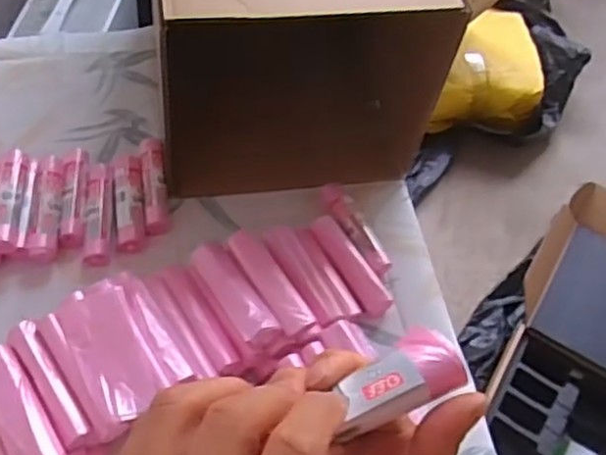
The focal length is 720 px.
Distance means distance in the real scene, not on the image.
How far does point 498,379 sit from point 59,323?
31.45 inches

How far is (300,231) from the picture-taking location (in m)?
0.802

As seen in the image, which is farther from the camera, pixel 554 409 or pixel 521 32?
pixel 521 32

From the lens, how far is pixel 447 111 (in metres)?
1.457

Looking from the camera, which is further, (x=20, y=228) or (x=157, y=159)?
(x=157, y=159)

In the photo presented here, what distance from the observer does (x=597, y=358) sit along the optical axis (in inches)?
48.99

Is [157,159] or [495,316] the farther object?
[495,316]

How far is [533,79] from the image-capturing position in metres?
1.541

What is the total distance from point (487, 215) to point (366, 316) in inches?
26.07

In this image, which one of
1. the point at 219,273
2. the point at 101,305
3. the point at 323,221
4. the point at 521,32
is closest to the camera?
the point at 101,305

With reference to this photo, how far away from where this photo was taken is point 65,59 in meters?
0.916

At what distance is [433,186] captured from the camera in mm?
1456

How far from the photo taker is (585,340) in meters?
1.249

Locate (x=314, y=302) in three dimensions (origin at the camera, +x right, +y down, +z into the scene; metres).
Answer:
(0.011, 0.075, 0.732)

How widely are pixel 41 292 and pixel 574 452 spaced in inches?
35.20

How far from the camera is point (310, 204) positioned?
829 mm

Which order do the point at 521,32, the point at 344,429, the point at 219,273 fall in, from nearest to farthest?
the point at 344,429, the point at 219,273, the point at 521,32

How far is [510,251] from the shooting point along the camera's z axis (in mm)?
1385

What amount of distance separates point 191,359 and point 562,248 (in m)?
0.839

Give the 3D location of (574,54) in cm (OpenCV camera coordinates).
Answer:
(59.1, -37.8, 158.6)

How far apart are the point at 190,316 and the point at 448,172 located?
2.972 feet

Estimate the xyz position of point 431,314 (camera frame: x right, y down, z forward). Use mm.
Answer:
(139, 93, 792)

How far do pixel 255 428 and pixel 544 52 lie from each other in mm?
1541
